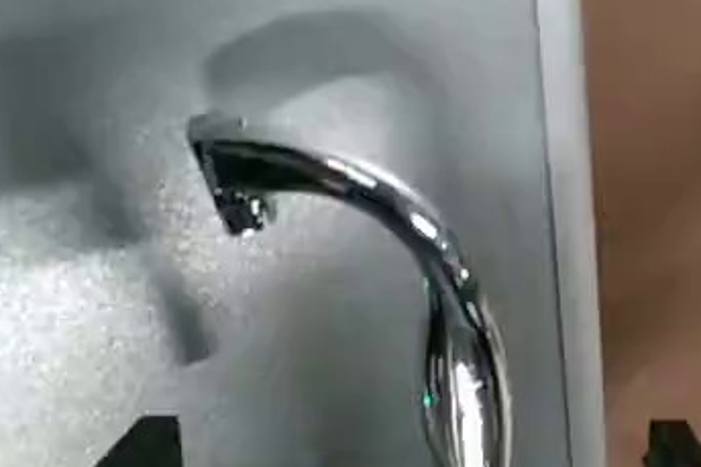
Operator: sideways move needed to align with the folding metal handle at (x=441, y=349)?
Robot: Right 0.4 cm
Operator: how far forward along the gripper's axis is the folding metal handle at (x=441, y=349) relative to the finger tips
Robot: 0.6 cm
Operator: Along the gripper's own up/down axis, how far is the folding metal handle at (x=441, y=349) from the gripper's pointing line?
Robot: Up 1.5 cm
